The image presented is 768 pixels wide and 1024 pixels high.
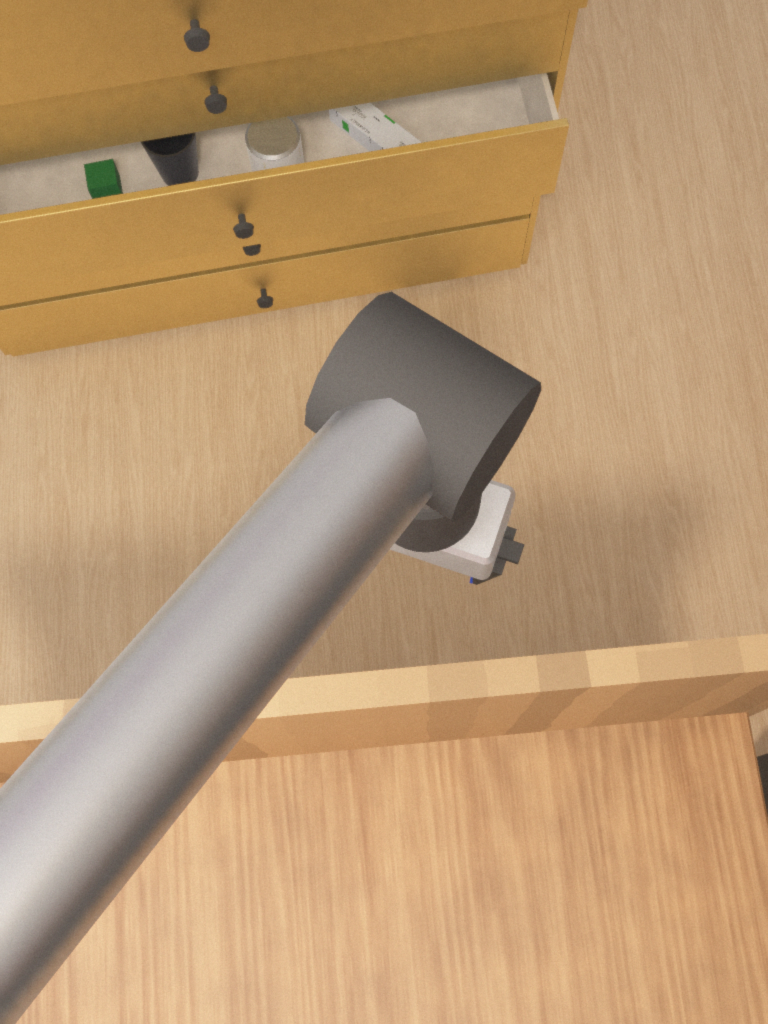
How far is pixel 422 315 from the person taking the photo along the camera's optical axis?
1.506 ft

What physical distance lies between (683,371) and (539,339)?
0.25m

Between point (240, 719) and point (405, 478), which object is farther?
point (405, 478)

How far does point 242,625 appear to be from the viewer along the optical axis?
1.266 ft

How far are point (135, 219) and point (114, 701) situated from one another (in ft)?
4.03

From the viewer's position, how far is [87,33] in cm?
119.8

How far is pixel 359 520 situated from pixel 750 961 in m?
0.54

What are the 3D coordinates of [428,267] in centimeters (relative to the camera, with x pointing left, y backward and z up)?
(-7.4, -190.4, 40.7)

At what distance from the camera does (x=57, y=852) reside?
344mm

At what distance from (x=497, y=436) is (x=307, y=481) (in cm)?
7.5

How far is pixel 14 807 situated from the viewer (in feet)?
1.15

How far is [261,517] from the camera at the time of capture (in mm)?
411

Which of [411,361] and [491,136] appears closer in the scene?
[411,361]

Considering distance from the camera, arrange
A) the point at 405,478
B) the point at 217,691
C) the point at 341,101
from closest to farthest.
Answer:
the point at 217,691
the point at 405,478
the point at 341,101

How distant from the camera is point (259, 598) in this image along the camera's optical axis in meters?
0.39

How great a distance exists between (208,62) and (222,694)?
1.07 metres

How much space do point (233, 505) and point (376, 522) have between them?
145.7 centimetres

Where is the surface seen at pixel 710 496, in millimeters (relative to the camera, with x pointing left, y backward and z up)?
(-528, -1848, 25)

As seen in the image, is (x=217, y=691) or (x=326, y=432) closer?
(x=217, y=691)

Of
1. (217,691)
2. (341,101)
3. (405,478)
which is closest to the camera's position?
(217,691)

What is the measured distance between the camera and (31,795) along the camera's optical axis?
0.35 metres

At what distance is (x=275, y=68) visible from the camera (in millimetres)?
1375

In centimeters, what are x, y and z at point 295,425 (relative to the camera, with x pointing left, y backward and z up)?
(14.7, -189.7, 14.4)
